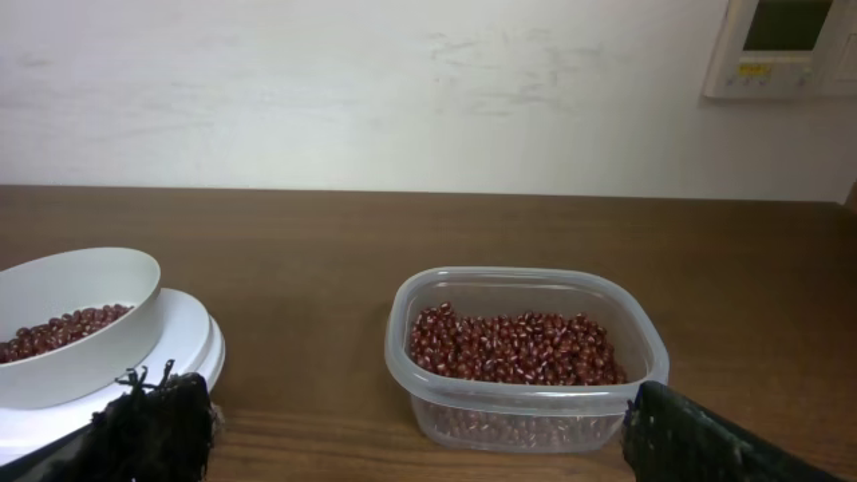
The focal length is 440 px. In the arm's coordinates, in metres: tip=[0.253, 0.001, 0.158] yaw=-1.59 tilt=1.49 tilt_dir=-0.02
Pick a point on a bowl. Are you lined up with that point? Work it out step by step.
Bowl: at (484, 415)
Spot straight below the gripper: below the picture
Gap right in the picture ≈ 0.031 m
Gap up in the picture ≈ 0.096 m
Picture right, in the arm's axes = (cos(yaw), sin(yaw)) = (cos(-1.59), sin(-1.59)) = (-0.019, -1.000)
Picture up, in the arm's axes = (-sin(yaw), cos(yaw)) = (1.000, -0.019)
Move = gap right × picture right + gap up × picture up = 0.031 × (-0.019, -1.000) + 0.096 × (1.000, -0.019) = (0.095, -0.033) m
New position = tip + move = (0.253, 0.001) + (0.095, -0.033) = (0.348, -0.032) m
Length of the move = √(0.095² + (-0.033)²) = 0.101 m
Lined up (within 0.02 m)? 0.101 ≥ 0.02, so no
